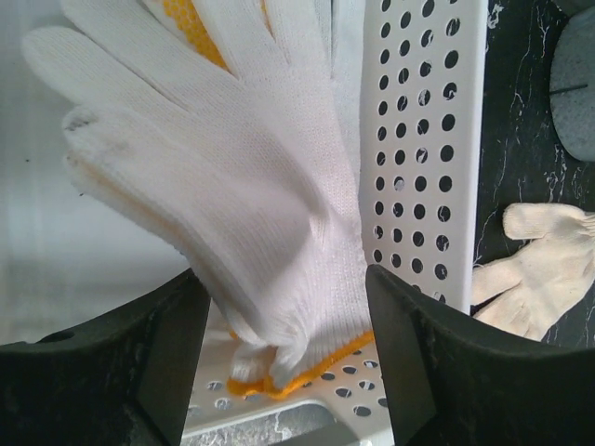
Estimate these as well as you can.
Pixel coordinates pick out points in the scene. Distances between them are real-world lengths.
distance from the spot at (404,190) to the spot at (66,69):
0.173 m.
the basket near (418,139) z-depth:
0.194 m.
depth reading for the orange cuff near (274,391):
0.173 m.
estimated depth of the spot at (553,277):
0.339 m.
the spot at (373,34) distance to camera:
0.214 m.
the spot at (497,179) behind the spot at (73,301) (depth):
0.132 m.
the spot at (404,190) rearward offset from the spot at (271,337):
0.054 m.
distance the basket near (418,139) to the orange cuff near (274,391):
0.148 m.
